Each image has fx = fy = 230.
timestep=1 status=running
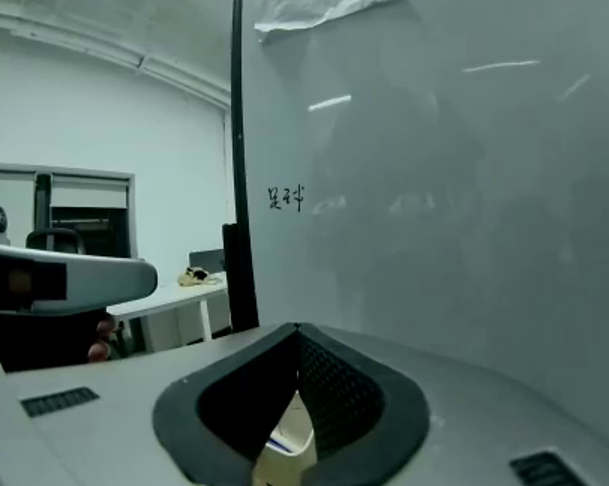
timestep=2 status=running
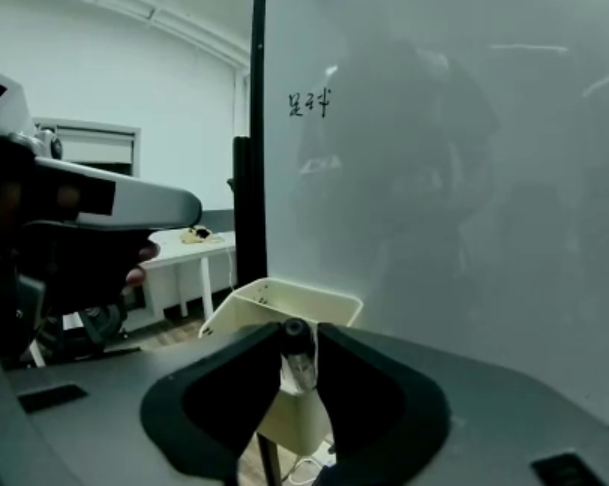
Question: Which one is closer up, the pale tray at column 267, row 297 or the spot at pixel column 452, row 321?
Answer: the spot at pixel column 452, row 321

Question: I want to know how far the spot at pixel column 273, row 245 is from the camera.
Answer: about 9.9 inches

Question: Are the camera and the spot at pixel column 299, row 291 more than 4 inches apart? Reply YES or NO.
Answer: YES

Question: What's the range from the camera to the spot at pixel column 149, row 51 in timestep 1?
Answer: about 52.9 inches

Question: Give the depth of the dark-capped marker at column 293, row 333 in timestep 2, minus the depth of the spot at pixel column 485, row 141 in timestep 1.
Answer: -1.9 inches

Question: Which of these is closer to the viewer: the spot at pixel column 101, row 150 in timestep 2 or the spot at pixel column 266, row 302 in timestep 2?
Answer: the spot at pixel column 266, row 302 in timestep 2

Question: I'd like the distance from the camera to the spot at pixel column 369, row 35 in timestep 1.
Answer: about 7.1 inches

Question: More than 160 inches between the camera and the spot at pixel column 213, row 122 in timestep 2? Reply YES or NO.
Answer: NO

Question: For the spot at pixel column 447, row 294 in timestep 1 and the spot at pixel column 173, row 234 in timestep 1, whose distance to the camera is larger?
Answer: the spot at pixel column 173, row 234 in timestep 1

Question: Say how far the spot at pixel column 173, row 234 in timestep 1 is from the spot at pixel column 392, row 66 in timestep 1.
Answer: about 89.2 inches

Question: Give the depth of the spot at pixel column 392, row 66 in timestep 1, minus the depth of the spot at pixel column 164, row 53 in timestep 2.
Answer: -52.6 inches

